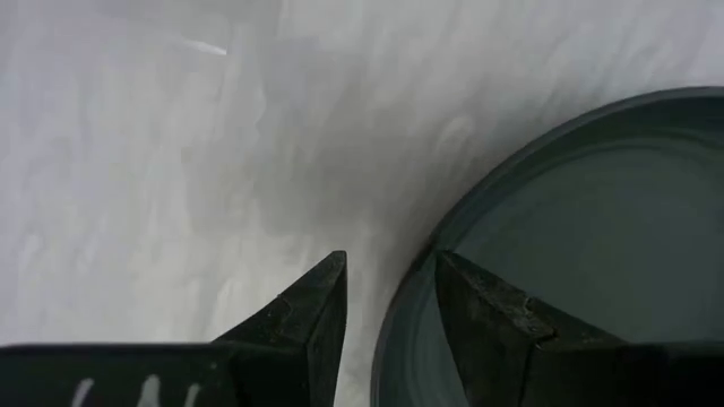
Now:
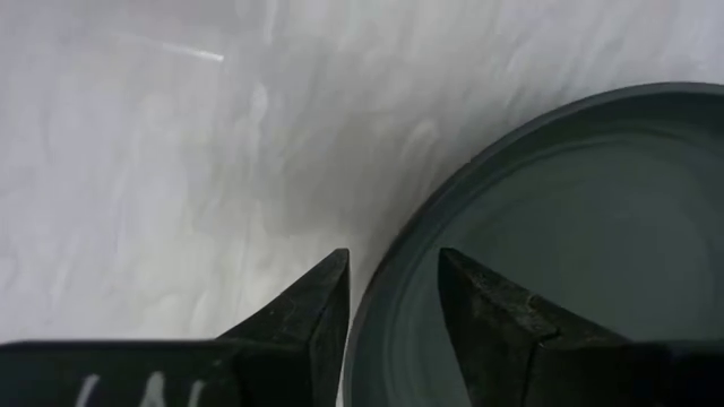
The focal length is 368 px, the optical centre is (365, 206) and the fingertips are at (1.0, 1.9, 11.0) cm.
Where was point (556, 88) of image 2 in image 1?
[592, 90]
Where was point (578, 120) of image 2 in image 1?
[609, 121]
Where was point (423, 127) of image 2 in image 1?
[457, 123]
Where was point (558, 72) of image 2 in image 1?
[593, 75]
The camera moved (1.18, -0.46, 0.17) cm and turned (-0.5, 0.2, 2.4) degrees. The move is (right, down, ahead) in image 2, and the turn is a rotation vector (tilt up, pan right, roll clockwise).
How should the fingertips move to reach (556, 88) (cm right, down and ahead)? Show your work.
In image 1: (592, 90)
Lens distortion: small
With the camera's turn undone = (592, 90) rotated by (0.5, -0.2, -2.4) degrees = (586, 77)
Shift in x = 586 − 556 = 30 px
Pixels from centre = 586 − 365 = 221 px
Depth = (focal length × move right − pixels from centre × move ahead) / shift = (368 × 1.18 − 221 × 0.17) / 30 = (434.24 − 37.57) / 30 = 396.67 / 30 = 13.2 cm
Right of the camera = (x − centre x) × depth / focal length = (556 − 365) × 13.2 / 368 = 6.9 cm
Down from the camera = (y − centre y) × depth / focal length = (88 − 206) × 13.2 / 368 = -4.2 cm
Offset = (right, down, depth) − fingertips = (6.9, -4.2, 13.2) − (1.0, 1.9, 11.0) = (5.9, -6.1, 2.2) cm
Between the fingers? no
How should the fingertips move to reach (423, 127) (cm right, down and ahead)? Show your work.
In image 1: (457, 123)
Lens distortion: small
With the camera's turn undone = (457, 123) rotated by (0.5, -0.2, -2.4) degrees = (452, 116)
Shift in x = 452 − 423 = 29 px
Pixels from centre = 452 − 365 = 87 px
Depth = (focal length × move right − pixels from centre × move ahead) / shift = (368 × 1.18 − 87 × 0.17) / 29 = (434.24 − 14.79) / 29 = 419.45 / 29 = 14.5 cm
Right of the camera = (x − centre x) × depth / focal length = (423 − 365) × 14.5 / 368 = 2.3 cm
Down from the camera = (y − centre y) × depth / focal length = (127 − 206) × 14.5 / 368 = -3.1 cm
Offset = (right, down, depth) − fingertips = (2.3, -3.1, 14.5) − (1.0, 1.9, 11.0) = (1.3, -5.0, 3.5) cm
Between the fingers? no
